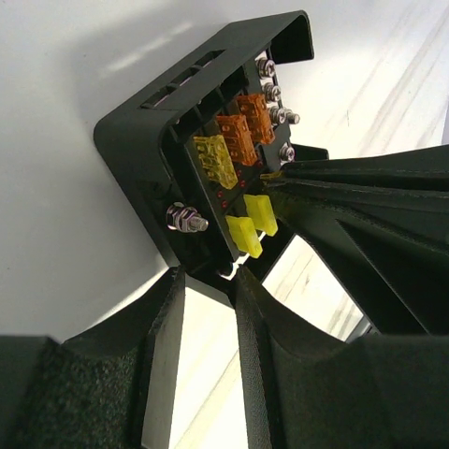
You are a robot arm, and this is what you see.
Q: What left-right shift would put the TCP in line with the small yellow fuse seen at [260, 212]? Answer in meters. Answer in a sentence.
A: For the fingers to line up with the small yellow fuse seen at [260, 212], the hand should shift 0.026m right.
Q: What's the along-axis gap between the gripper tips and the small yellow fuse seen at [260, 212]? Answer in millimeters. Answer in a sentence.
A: In the pointing direction, the distance still to close between the jaws and the small yellow fuse seen at [260, 212] is 13mm.
